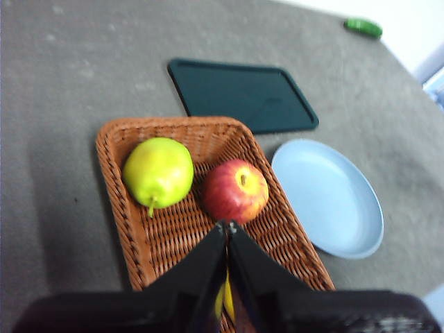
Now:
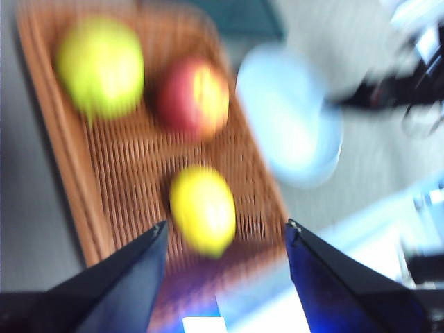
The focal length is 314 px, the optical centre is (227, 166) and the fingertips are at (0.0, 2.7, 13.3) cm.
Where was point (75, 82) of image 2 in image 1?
[139, 185]
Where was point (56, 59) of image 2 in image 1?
[124, 168]
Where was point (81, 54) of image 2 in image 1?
[144, 162]
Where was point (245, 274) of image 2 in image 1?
out of view
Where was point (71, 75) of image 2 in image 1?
[135, 178]
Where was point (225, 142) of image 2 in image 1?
[267, 223]
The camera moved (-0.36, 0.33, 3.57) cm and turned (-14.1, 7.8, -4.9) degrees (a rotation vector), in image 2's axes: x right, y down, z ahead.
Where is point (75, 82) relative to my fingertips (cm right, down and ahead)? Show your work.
Same point in image 1: (139, 185)
Lens distortion: small, but the point shifts too little to triangulate reliably
Depth ≈ 24.8 cm
Right of the camera ≈ -11.8 cm
Down from the camera ≈ -6.6 cm
Offset = (right, down, depth) − fingertips = (-11.8, -6.6, 24.8) − (0.0, 2.7, 13.3) = (-11.8, -9.3, 11.5) cm
Between the fingers? no
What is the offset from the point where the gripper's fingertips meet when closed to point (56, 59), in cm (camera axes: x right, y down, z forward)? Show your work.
Same point in image 1: (124, 168)
Lens distortion: small
Without the rotation = (124, 168) rotated by (14.1, -7.8, 4.9) degrees = (73, 75)
Parallax in x = 73 − 56 = 17 px
Pixels from centre = 73 − 227 = -154 px
Depth = (focal length × move right − pixels from centre × move ahead) ÷ parallax = (314 × (-0.36) − (-154) × 3.57) ÷ 17 = (-113.04 − (-549.78)) ÷ 17 = 436.74 ÷ 17 = 25.7 cm
Right of the camera ≈ -13.8 cm
Down from the camera ≈ -8.7 cm
Offset = (right, down, depth) − fingertips = (-13.8, -8.7, 25.7) − (0.0, 2.7, 13.3) = (-13.8, -11.4, 12.4) cm
Between the fingers? no
